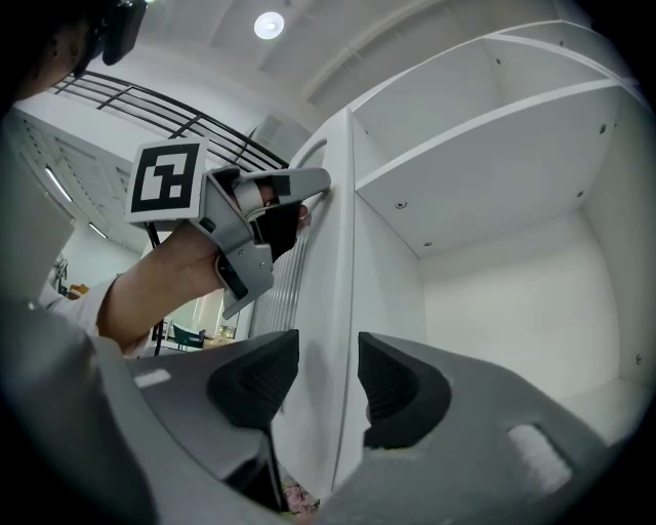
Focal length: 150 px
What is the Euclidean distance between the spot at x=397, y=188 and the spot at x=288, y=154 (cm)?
Roughly 387.3 centimeters
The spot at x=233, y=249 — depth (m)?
Roughly 0.110 meters
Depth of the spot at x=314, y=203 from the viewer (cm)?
Roughly 20.5 centimeters
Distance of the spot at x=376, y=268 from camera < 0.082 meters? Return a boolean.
False
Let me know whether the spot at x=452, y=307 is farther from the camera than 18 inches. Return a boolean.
False
